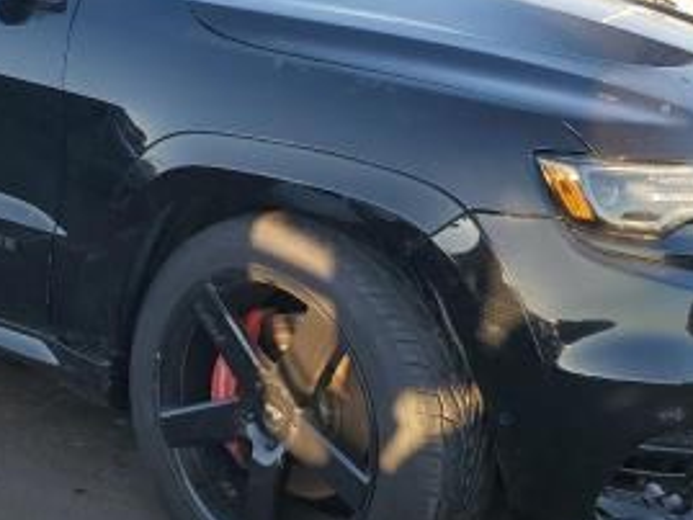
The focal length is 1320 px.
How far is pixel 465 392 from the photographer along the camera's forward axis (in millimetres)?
2777

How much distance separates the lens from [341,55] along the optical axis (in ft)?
9.41

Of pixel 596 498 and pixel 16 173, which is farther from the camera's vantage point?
pixel 16 173

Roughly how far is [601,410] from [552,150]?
514 mm

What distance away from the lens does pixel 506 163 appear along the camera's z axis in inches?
105

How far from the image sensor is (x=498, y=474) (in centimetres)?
291

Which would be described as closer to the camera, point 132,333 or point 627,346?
point 627,346

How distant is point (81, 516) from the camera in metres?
3.39

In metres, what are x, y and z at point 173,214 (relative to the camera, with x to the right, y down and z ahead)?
(-0.40, -0.11, 3.07)

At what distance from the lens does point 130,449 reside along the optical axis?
380 cm

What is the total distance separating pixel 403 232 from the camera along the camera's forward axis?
2.76m

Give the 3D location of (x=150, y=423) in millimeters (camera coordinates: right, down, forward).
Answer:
(-471, 394, 3165)

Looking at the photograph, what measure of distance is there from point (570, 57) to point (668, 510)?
3.20 ft

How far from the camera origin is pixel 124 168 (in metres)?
3.06

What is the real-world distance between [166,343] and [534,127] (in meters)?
1.00

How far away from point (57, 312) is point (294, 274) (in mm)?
743

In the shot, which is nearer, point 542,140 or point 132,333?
point 542,140

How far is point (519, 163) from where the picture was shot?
8.74 ft

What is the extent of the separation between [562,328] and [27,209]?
54.1 inches

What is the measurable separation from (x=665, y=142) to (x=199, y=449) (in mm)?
1287

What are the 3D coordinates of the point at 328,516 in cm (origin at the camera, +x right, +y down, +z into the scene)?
(-5, 62, 324)
